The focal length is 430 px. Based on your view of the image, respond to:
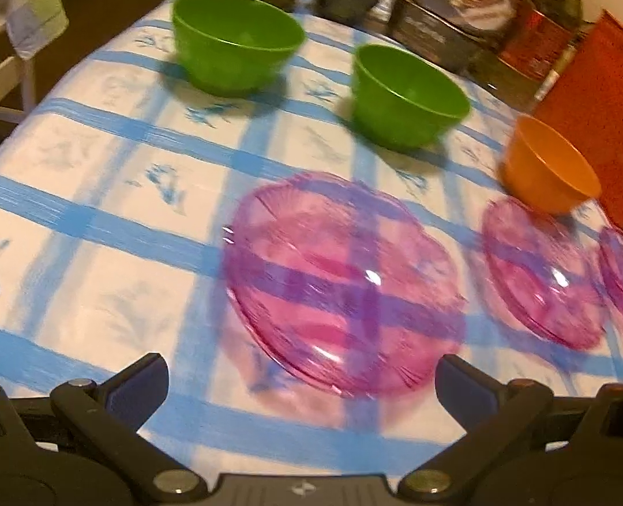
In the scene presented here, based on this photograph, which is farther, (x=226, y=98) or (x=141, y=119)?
(x=226, y=98)

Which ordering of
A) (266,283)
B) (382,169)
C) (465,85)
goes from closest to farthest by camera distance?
(266,283)
(382,169)
(465,85)

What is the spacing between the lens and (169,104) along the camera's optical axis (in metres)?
0.403

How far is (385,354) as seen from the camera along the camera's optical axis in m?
0.310

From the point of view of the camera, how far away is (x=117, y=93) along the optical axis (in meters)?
0.388

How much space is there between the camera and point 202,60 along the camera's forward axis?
391 millimetres

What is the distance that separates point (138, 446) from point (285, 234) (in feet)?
0.931

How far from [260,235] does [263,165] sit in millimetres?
96

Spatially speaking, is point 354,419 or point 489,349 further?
point 489,349

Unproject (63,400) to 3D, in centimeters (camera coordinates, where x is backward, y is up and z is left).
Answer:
(-8.1, -3.3, 5.6)

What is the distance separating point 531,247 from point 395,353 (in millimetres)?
256

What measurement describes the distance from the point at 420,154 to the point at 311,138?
0.477ft

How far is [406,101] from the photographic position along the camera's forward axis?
40.9 centimetres

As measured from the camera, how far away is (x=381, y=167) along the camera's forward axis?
452 mm

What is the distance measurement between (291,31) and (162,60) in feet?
0.507

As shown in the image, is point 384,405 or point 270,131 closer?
point 384,405

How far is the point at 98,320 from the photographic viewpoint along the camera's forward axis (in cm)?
24.9

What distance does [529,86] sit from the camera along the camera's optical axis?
74.1 centimetres

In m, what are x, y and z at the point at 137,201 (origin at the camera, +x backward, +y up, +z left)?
(-0.316, 0.040, 0.136)

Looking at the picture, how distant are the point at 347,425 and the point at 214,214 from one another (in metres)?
0.190

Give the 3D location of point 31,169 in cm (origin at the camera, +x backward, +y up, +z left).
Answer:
(-29.6, 6.9, 23.0)

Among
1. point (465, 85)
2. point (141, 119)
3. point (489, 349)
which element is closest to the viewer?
point (489, 349)

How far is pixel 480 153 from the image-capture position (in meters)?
0.569
